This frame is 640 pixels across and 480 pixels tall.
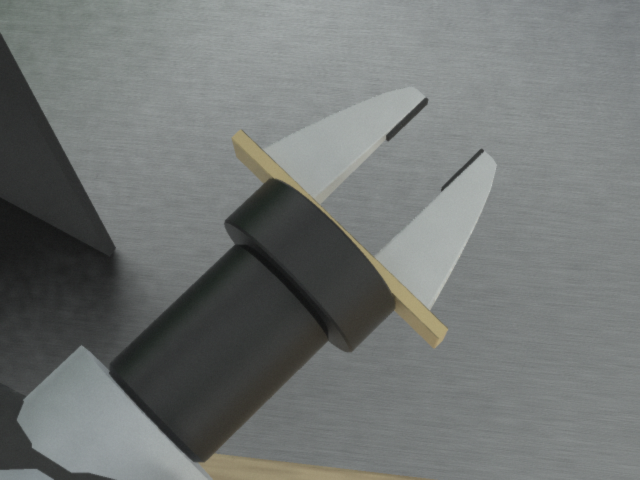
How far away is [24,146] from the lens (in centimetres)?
133.8

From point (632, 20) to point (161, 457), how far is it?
136.4cm

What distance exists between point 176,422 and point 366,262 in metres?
0.094

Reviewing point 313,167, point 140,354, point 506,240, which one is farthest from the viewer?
point 506,240

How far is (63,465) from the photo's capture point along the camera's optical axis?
1.412ft

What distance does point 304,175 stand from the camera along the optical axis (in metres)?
0.490

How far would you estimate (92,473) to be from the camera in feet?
1.411

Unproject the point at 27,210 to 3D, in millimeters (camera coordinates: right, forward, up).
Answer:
(-388, 1578, 39)

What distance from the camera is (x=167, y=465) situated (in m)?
0.437

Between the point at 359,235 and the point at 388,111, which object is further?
the point at 359,235

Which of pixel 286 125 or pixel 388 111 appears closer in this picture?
pixel 388 111

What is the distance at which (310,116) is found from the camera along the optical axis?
1.620 metres

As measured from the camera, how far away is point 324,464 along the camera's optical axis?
4.636 ft

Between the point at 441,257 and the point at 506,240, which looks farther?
the point at 506,240

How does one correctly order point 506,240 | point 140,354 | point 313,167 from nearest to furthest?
1. point 140,354
2. point 313,167
3. point 506,240

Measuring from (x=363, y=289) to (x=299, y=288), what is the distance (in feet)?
0.081

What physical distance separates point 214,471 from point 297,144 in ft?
0.752

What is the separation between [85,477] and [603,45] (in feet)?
4.408

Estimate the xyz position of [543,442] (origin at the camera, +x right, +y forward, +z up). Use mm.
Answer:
(264, 1405, -239)

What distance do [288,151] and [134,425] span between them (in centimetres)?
13.2

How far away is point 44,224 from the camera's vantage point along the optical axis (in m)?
1.578

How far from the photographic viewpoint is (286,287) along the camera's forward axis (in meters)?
0.459

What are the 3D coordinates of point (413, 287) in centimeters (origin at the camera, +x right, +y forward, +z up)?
(3.7, 47.7, -1.9)
